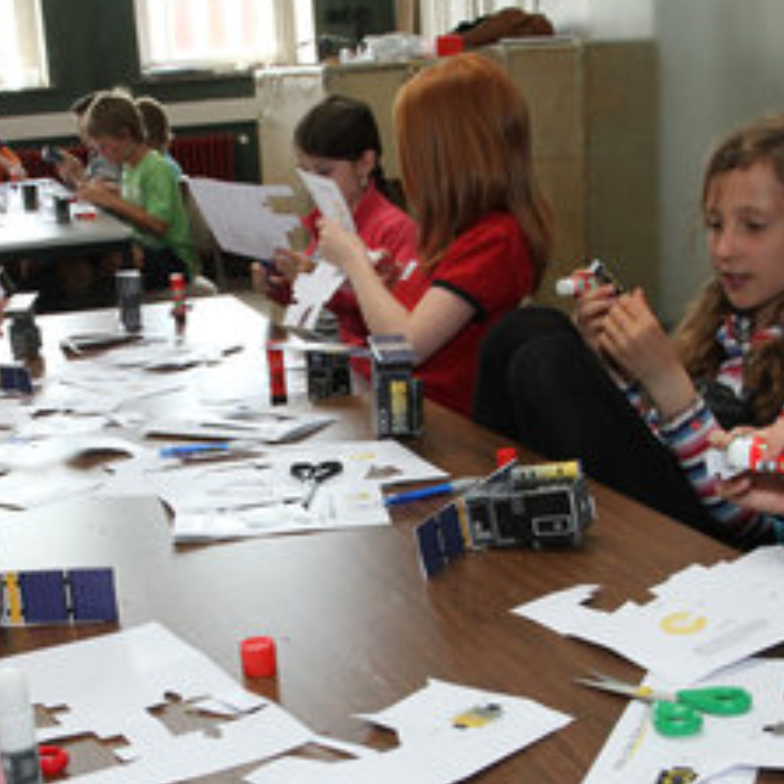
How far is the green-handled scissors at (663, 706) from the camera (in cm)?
122.4
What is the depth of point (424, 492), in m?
1.938
